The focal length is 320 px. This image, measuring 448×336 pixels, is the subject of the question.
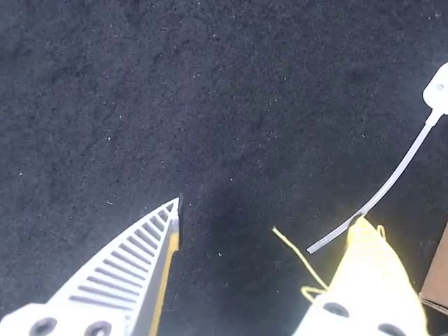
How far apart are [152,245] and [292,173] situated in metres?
0.09

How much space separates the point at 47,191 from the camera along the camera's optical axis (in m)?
0.16

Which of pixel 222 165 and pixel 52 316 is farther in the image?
pixel 222 165

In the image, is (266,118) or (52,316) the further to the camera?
(266,118)

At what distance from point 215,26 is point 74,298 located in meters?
0.15

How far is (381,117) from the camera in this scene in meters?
0.17

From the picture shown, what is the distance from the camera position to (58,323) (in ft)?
0.23

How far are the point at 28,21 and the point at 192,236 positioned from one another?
0.14m

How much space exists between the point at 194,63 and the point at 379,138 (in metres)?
0.11

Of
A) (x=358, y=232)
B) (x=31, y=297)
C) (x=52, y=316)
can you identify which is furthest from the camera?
(x=31, y=297)

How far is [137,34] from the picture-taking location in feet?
0.57

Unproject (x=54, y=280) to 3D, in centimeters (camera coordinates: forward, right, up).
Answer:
(15.4, -7.8, -5.6)

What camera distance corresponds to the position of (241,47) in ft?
0.57

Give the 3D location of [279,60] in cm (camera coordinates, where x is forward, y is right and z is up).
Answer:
(17.5, 3.5, 5.7)

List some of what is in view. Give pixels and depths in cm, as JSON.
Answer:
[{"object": "box", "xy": [438, 280], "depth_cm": 15.7}]

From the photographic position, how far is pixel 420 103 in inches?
6.86

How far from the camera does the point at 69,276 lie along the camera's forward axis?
15.4 cm

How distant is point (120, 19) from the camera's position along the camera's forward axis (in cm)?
17.4
